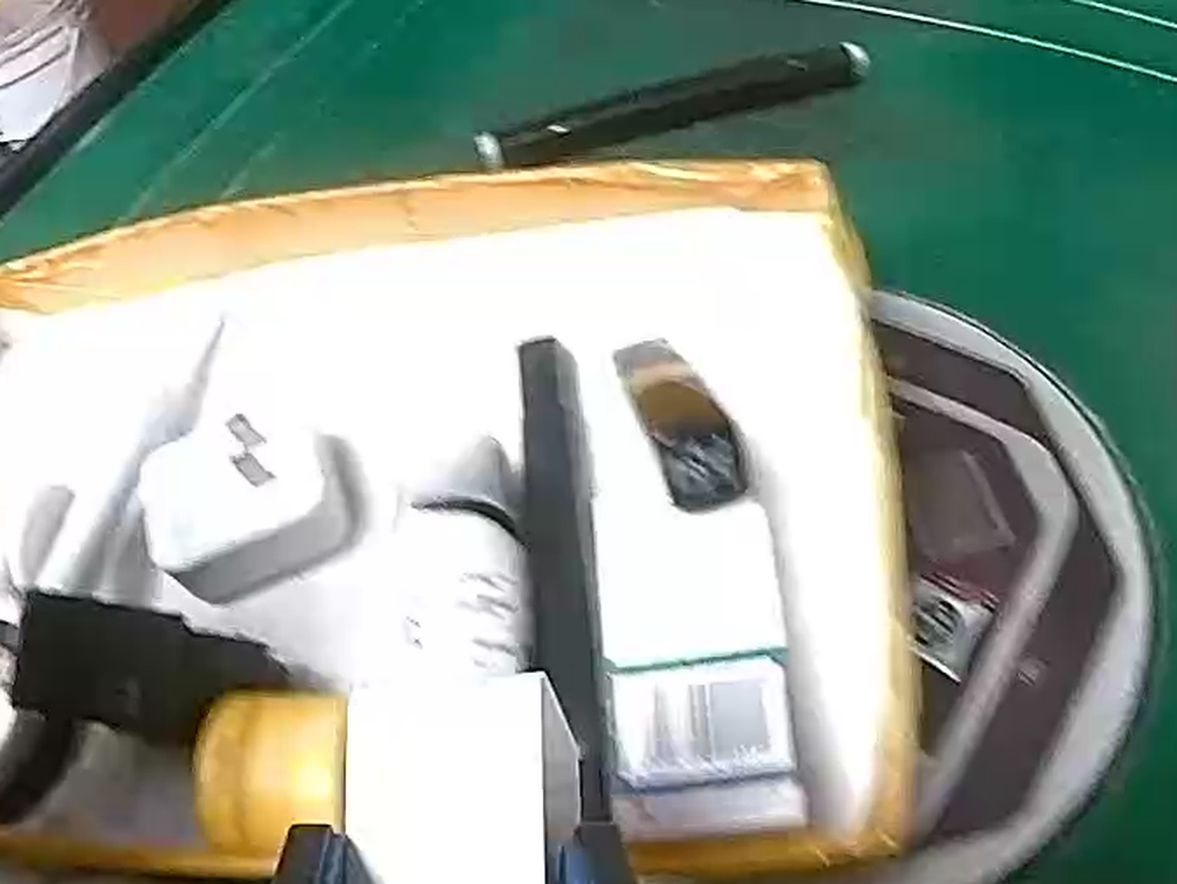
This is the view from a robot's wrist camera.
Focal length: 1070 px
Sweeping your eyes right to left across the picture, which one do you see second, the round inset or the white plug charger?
the white plug charger
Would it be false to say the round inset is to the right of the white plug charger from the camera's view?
no
